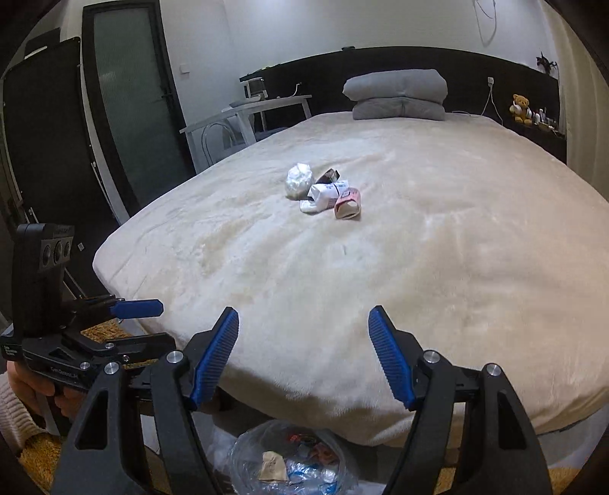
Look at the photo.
Prompt: Which of these is closer to the viewer: the white desk at (x=247, y=114) or the brown wrapper at (x=330, y=175)?
Response: brown wrapper

Prompt: Could you estimate how far the crumpled white plastic wad at (x=299, y=180) is from the camera in mm?
Response: 388

Prompt: What's the camera's distance to the white crumpled packet at (x=325, y=194) in mm?
Response: 331

Prompt: From the camera, how far is the pink carton at (x=348, y=205) in mm?
Response: 291

Prompt: depth from camera for point (x=217, y=62)
(in mm)
Response: 1486

Prompt: What distance is point (x=435, y=104) from the camera at in mm?
Response: 1057

Prompt: Where along the depth axis is point (x=246, y=303), counting from the camera in mm?
Response: 251

Prompt: checking depth order, point (x=493, y=220) or point (x=470, y=347) nearer the camera?
Response: point (x=470, y=347)

